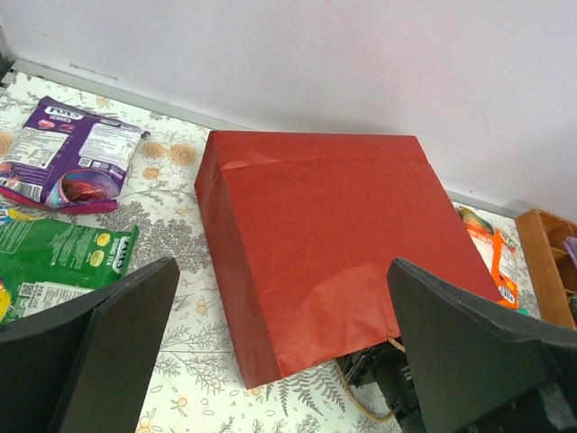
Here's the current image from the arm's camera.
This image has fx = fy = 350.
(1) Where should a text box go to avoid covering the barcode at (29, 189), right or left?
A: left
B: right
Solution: B: right
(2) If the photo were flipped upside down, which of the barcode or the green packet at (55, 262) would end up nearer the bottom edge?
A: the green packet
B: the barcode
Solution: B: the barcode
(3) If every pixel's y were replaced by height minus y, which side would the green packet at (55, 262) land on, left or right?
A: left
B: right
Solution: A: left
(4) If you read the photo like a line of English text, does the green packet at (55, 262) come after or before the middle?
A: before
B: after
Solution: A: before
